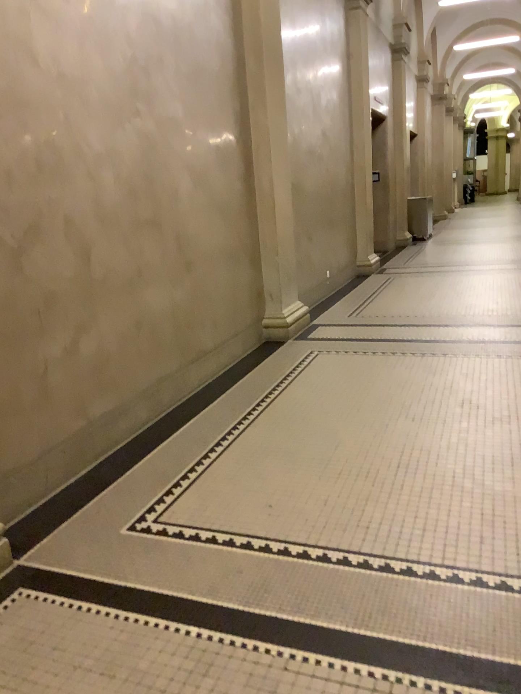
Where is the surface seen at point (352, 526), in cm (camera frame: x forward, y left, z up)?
(242, -39, -78)

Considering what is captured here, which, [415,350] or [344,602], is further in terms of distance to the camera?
[415,350]

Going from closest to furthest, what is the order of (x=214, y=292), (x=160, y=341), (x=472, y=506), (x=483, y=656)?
(x=483, y=656) → (x=472, y=506) → (x=160, y=341) → (x=214, y=292)

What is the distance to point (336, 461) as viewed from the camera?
301 centimetres

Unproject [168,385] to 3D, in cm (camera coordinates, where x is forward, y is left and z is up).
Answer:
(401, 63, -32)

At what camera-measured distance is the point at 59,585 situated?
2.19m

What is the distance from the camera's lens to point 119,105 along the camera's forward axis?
3.39m

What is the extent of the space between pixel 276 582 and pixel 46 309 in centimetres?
173

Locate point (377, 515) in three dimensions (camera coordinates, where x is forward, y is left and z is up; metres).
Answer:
(2.48, -0.51, -0.76)

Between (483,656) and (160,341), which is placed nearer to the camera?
(483,656)

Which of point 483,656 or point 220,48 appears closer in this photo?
point 483,656

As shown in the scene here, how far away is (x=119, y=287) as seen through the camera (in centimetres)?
345

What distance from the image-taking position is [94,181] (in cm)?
320

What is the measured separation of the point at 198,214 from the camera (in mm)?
4352

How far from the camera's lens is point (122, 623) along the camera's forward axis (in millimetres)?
1957

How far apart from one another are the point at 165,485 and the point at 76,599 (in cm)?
86

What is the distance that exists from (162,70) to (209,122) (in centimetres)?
73

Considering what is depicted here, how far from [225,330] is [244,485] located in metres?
2.17

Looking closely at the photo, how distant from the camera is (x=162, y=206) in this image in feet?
12.7

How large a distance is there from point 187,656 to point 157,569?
468mm

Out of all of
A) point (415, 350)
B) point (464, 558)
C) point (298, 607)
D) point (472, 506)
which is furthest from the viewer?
point (415, 350)

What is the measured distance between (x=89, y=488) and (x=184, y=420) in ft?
3.19

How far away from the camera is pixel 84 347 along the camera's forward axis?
3.16 metres
